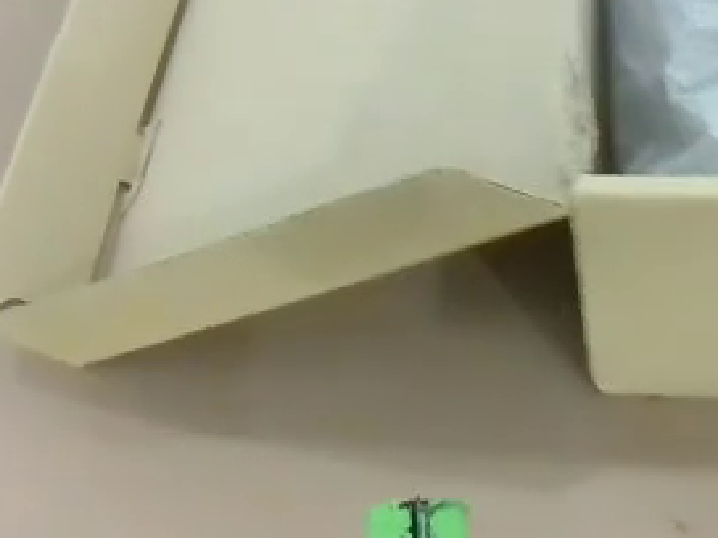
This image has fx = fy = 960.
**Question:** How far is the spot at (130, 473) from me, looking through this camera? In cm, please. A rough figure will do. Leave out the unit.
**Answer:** 30

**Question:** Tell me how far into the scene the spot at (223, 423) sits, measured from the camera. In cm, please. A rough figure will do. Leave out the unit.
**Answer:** 30

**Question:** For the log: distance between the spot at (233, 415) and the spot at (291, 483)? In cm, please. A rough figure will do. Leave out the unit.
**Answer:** 3

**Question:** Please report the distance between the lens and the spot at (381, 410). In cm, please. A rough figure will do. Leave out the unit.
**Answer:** 28

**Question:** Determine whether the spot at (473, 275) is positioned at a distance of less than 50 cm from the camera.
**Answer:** yes

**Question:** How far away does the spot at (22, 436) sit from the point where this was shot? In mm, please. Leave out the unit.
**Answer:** 324

